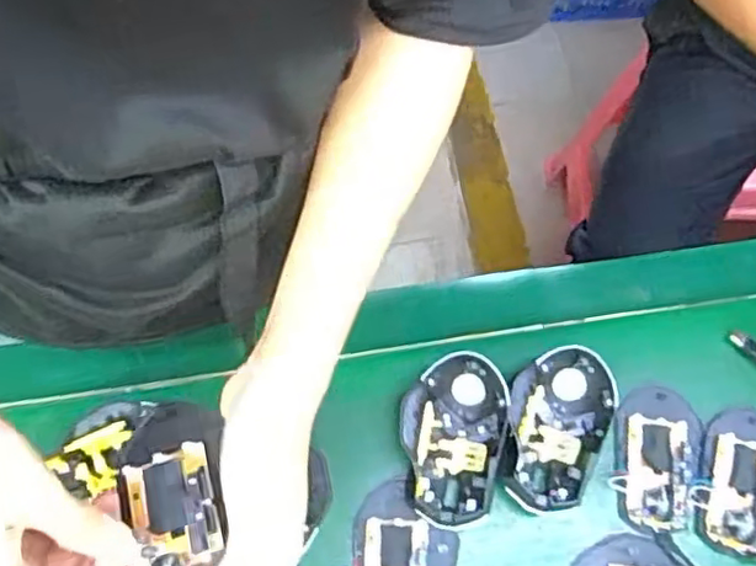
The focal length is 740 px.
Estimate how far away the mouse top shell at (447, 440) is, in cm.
54.6
